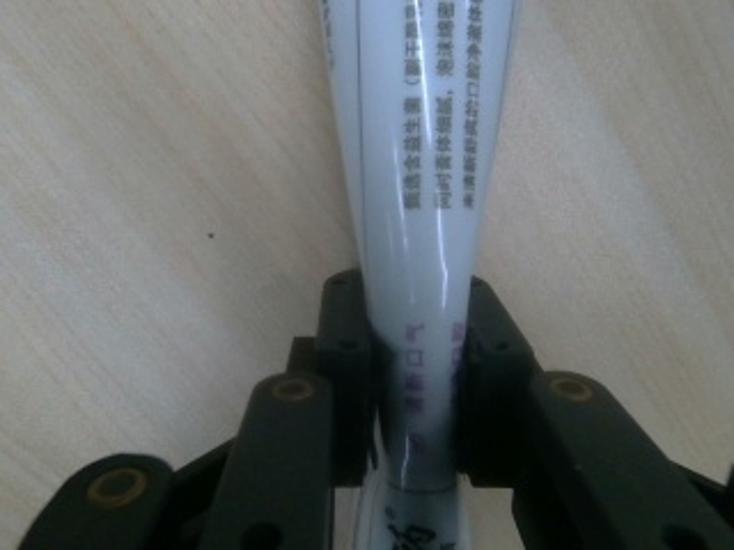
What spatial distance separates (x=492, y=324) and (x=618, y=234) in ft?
0.176

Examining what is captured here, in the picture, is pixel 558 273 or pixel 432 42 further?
pixel 558 273

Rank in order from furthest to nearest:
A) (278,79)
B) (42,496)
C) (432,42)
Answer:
(42,496)
(278,79)
(432,42)

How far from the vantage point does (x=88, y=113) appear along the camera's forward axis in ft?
0.325

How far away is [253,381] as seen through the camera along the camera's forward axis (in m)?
0.117

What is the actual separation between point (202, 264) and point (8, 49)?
0.056 m

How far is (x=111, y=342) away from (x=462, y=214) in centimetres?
8.5

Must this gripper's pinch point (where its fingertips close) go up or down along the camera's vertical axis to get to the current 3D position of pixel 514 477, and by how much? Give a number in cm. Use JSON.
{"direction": "down", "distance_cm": 2.4}

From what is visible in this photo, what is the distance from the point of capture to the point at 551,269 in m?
0.116

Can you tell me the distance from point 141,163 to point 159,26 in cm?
2.7

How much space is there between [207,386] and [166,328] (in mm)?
17

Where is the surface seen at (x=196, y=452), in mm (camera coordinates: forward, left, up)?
(121, 42, -44)

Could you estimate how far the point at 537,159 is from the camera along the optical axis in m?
0.108

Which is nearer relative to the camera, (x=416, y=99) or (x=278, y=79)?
(x=416, y=99)

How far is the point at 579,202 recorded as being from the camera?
0.112 meters

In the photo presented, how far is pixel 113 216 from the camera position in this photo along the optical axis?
4.12 inches

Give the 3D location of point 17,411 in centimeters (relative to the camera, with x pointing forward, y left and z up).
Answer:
(11.5, 8.3, -3.2)

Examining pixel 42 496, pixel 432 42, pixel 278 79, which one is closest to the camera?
pixel 432 42

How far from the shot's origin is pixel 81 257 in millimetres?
107

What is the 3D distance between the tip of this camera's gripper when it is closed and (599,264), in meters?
0.049

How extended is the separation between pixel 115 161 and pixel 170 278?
0.088ft

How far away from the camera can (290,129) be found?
103 millimetres

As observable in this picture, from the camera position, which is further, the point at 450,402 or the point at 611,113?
the point at 611,113

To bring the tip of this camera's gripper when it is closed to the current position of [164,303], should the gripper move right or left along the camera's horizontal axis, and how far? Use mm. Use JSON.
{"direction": "left", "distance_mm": 52}

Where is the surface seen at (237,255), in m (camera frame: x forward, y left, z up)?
(0.109, 0.029, 0.004)

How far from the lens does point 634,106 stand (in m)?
0.107

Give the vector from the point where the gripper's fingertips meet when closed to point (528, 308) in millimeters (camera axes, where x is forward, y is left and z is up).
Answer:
(5, -32, -1)
